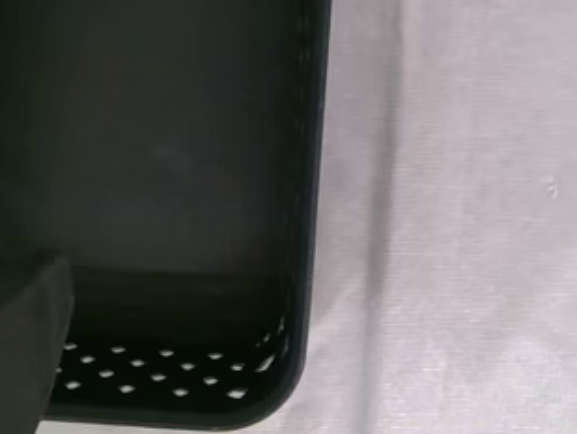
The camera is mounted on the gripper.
How far is pixel (58, 393) from where the picture was taken? (Unit: centimetres) Tell me briefly. The camera is 24.1 cm from pixel (58, 393).
How far is pixel (309, 423) from where the picture was taken? (Unit: centimetres) Tell me briefly. The camera is 29.6 cm from pixel (309, 423).
How far is pixel (452, 109) from where the picture was taken? (Unit: centimetres) Tell me briefly. The camera is 27.5 cm from pixel (452, 109).
How far is pixel (198, 386) from where the picture was taken? (Unit: centimetres) Tell me briefly. The camera is 25.4 cm from pixel (198, 386).
How far is pixel (210, 199) from where the picture was taken? (Unit: centimetres) Tell me briefly. The camera is 27.9 cm from pixel (210, 199).
How far is pixel (256, 193) from where the picture was taken? (Unit: centimetres) Tell me briefly. The camera is 27.9 cm from pixel (256, 193).
In three-dimensional space, how far apart are pixel (307, 259) and pixel (256, 193)? (Unit: centimetres) Tell me briefly. roughly 5.4 cm
